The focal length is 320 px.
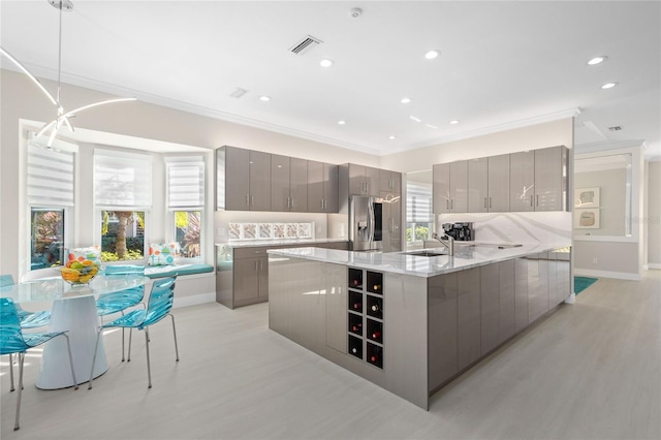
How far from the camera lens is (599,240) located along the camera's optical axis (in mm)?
7148

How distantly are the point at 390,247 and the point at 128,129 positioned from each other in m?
4.88

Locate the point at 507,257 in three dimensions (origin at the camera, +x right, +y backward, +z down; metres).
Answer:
(1.63, -2.95, 0.35)

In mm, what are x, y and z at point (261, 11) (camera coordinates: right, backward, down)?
(-542, -2529, -1642)

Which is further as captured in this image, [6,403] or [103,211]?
[103,211]

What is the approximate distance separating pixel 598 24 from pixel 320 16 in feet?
7.56

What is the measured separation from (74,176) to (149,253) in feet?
4.54

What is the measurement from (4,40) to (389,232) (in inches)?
231

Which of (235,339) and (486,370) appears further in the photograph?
(235,339)

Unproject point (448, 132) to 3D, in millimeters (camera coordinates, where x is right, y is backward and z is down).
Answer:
(2148, -5824, -1585)

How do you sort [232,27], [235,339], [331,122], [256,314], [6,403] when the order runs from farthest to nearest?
[331,122] → [256,314] → [235,339] → [232,27] → [6,403]

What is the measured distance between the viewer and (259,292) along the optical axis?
4723 mm

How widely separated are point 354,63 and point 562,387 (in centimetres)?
336

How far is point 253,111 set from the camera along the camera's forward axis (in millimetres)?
4836

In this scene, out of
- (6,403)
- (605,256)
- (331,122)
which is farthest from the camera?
(605,256)

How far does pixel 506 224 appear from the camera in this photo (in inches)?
209

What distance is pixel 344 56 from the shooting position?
3.20 m

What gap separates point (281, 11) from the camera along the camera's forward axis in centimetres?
253

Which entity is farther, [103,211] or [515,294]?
[103,211]

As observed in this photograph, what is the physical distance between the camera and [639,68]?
344cm

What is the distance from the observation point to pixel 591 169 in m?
7.57

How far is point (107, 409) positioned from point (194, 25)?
2961mm

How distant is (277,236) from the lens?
5.63 m
